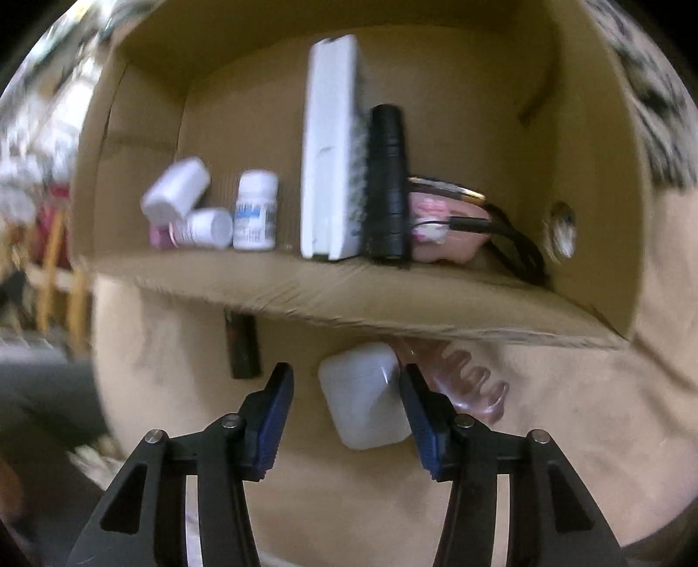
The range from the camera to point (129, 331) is 0.202 meters.
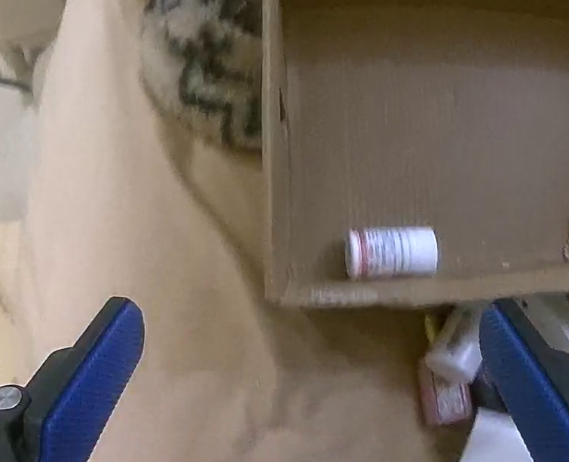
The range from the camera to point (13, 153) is 0.871 meters.
